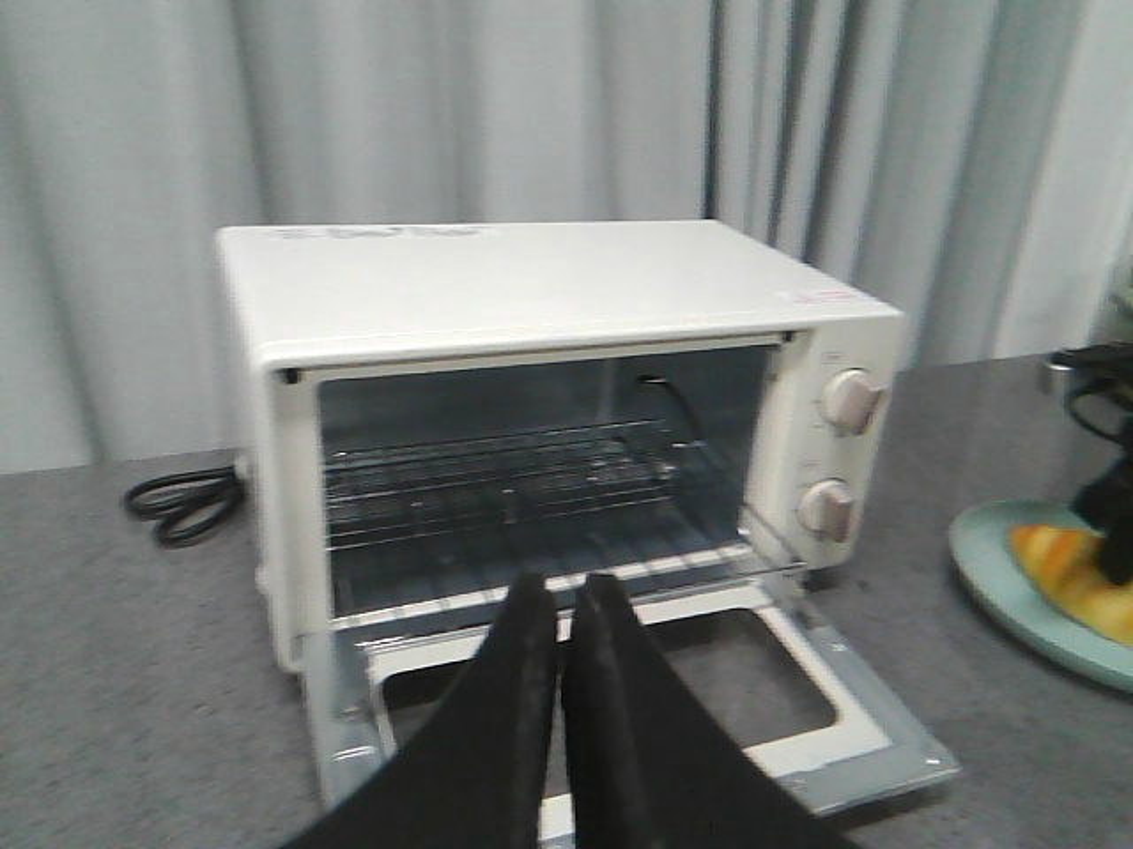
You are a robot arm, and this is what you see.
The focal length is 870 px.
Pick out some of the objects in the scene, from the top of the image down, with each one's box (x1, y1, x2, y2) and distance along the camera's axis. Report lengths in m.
gray curtain: [0, 0, 1133, 470], 0.879 m
white toaster oven: [220, 221, 956, 812], 0.608 m
black power cord: [122, 465, 246, 548], 0.592 m
green plate: [949, 501, 1133, 692], 0.609 m
yellow food item: [1009, 525, 1133, 646], 0.594 m

